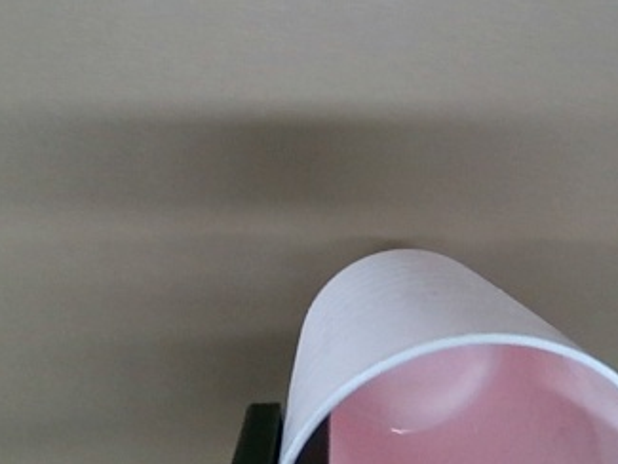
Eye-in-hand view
- depth of the pink cup at pixel column 480, row 402
No need to be exact.
- 8 inches.
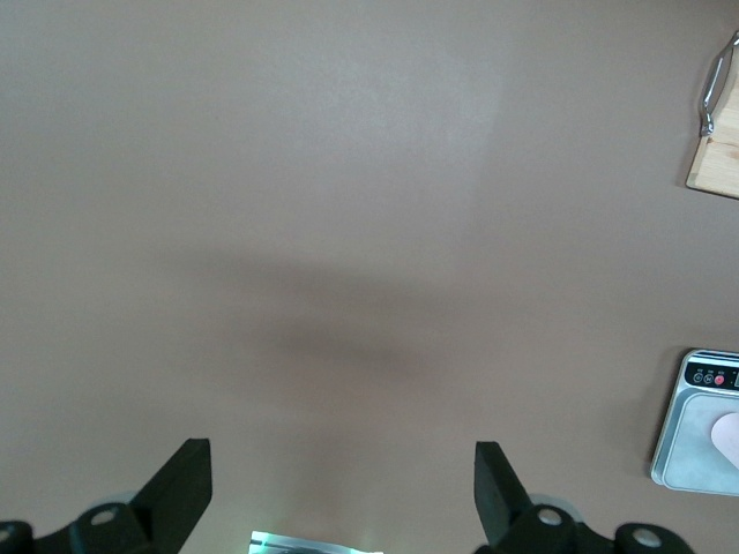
- depth of the point at column 213, row 134
No need to be exact.
- 21 inches.
